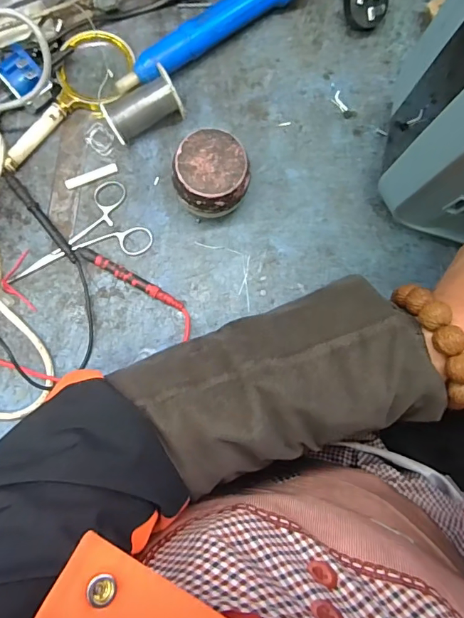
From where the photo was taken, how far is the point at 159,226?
39.9 centimetres

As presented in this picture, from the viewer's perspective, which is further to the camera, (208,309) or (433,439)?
(433,439)

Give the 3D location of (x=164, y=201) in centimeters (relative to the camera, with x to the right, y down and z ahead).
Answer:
(-6.0, -9.5, 40.3)

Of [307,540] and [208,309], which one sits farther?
[208,309]

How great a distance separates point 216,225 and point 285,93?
140 mm

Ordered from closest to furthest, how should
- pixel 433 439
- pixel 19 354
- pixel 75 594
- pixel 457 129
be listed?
pixel 75 594 → pixel 457 129 → pixel 19 354 → pixel 433 439

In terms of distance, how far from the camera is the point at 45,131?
0.40m

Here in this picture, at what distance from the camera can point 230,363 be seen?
0.29m

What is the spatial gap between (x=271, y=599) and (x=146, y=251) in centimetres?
28.4

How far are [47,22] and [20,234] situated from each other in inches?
7.38

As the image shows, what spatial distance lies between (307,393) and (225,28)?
326 millimetres

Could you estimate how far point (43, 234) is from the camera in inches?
15.50

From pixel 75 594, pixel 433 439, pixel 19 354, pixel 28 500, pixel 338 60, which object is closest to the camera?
pixel 75 594

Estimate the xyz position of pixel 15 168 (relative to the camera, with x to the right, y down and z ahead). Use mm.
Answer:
(-188, -122, 393)

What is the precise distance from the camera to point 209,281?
0.40m

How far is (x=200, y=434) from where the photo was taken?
0.896 ft

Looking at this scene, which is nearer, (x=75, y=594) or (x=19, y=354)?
(x=75, y=594)

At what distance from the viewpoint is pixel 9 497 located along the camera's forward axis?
0.713 ft

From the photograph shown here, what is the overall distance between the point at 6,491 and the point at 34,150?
0.977ft

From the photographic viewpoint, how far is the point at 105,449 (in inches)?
9.84

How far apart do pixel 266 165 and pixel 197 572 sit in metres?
0.33

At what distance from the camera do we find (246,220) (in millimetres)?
405

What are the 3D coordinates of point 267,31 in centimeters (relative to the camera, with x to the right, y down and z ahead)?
(3.3, -25.8, 43.0)
